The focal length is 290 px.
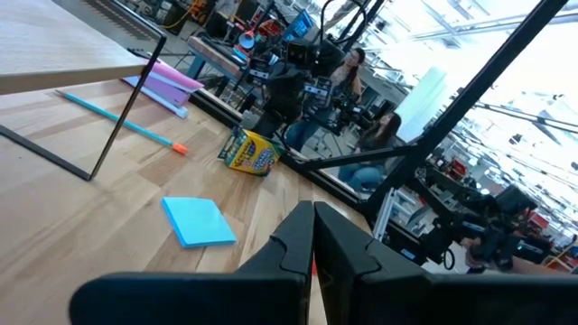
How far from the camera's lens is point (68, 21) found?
0.225 m

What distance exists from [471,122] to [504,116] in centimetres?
36.0

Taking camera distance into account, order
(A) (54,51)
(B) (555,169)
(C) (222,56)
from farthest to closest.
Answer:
1. (B) (555,169)
2. (C) (222,56)
3. (A) (54,51)

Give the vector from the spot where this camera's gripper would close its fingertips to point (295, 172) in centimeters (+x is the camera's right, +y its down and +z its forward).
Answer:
(0.2, 0.0, 66.4)

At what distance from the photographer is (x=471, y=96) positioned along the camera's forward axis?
27.50 inches

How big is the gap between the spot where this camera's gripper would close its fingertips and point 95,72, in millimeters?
184

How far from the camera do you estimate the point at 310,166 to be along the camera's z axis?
78.2 centimetres

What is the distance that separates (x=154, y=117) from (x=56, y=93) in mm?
149

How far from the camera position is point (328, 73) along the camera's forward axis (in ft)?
1.949

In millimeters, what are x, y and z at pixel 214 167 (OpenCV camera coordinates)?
(-135, 3, 514)

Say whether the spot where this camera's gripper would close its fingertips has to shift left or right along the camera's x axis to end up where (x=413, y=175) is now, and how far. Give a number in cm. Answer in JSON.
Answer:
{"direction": "right", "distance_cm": 31.5}

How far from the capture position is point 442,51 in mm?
3932

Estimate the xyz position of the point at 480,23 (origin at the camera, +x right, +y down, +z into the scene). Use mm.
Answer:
(2397, -1799, 3673)

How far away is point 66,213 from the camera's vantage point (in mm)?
266

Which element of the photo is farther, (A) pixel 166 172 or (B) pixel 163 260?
(A) pixel 166 172

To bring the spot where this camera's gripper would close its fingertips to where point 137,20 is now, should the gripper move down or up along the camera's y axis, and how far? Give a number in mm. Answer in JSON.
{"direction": "up", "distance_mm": 153}

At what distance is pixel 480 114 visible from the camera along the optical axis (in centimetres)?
375.5

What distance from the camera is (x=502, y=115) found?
11.963 feet

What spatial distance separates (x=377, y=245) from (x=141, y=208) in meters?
0.321

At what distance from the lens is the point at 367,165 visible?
2.669ft

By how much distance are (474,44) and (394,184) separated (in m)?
3.999

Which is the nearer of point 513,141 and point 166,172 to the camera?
point 166,172

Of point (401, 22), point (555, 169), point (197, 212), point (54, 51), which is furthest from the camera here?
point (401, 22)

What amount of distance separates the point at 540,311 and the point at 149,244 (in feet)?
1.049

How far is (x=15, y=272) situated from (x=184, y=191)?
0.676 ft

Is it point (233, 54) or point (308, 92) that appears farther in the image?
point (233, 54)

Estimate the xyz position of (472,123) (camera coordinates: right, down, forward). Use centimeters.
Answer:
(237.6, -55.4, 379.8)
